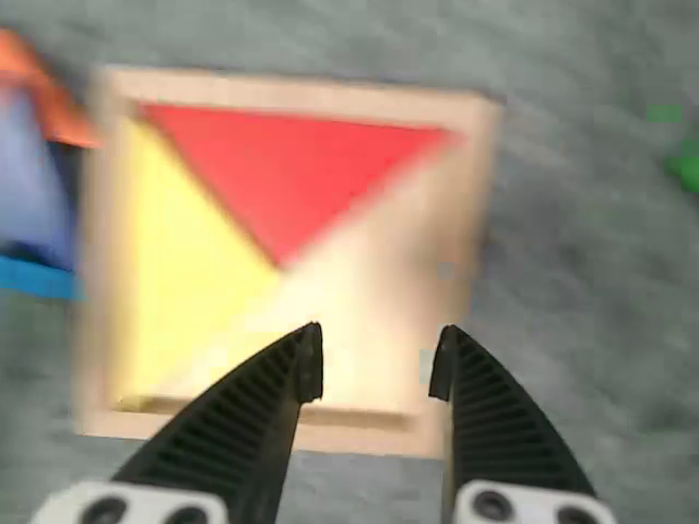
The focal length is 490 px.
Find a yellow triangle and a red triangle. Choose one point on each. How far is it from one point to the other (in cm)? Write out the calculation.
Yellow triangle: at (194, 272), depth ≈ 16.7 cm
Red triangle: at (285, 174), depth ≈ 15.8 cm
Difference across the image ≈ 4.5 cm
Depth difference = 16.7 - 15.8 = 0.9 cm
Total distance = √(difference across the image² + depth difference²) = √(4.5² + 0.9²) = 4.6 cm
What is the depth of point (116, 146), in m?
0.16
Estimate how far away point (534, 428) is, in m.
0.09
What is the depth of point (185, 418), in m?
0.09
